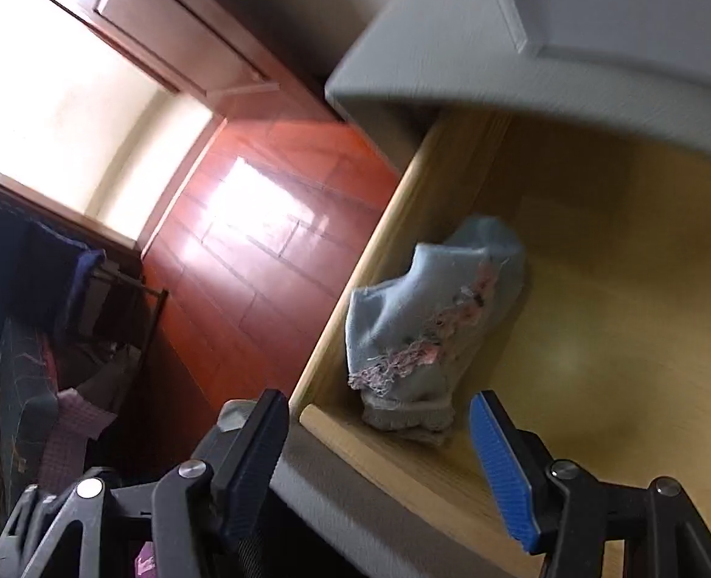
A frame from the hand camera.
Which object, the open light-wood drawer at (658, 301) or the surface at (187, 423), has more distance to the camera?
surface at (187, 423)
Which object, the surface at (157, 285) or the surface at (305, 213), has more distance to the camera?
surface at (157, 285)
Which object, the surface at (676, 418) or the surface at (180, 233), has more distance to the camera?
surface at (180, 233)
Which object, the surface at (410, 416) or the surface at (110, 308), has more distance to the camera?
surface at (110, 308)
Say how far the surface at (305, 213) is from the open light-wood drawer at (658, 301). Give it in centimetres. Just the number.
91.6
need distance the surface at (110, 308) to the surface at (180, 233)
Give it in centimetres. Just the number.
45.8
